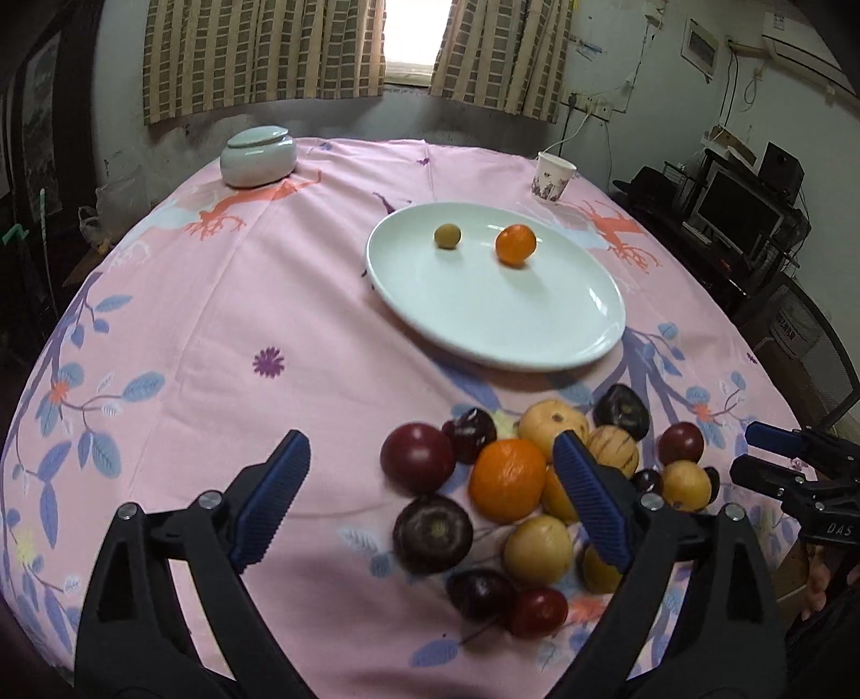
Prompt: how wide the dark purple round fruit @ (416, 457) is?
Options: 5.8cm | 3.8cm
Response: 3.8cm

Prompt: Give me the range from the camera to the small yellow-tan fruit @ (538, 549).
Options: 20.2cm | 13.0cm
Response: 13.0cm

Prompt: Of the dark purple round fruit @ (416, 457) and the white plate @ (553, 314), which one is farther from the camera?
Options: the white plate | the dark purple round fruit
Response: the white plate

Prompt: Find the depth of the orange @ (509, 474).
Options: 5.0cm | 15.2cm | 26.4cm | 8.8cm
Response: 15.2cm

